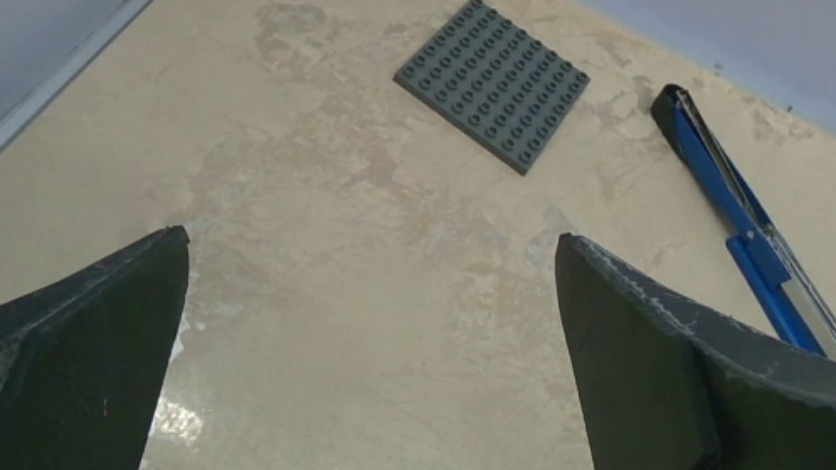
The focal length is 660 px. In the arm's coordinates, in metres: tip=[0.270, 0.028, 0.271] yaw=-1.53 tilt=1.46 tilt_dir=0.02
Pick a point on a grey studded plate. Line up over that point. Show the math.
Grey studded plate: at (492, 80)
Going straight down, the gripper lands at: (266, 453)
Gap right in the image ~ 0.148 m
Gap up in the image ~ 0.286 m
Image right, in the arm's axes = (cos(yaw), sin(yaw)) = (cos(-1.53), sin(-1.53)) = (0.041, -0.999)
Image up, in the arm's axes = (-sin(yaw), cos(yaw)) = (0.999, 0.041)
Move = gap right * image right + gap up * image up = 0.148 * (0.041, -0.999) + 0.286 * (0.999, 0.041) = (0.292, -0.136) m
Target = tip + move = (0.270, 0.028) + (0.292, -0.136) = (0.562, -0.108) m
Length of the move = sqrt(0.292**2 + (-0.136)**2) = 0.322 m
Lined up before the move (within 0.02 m)? 0.322 >= 0.02, so no
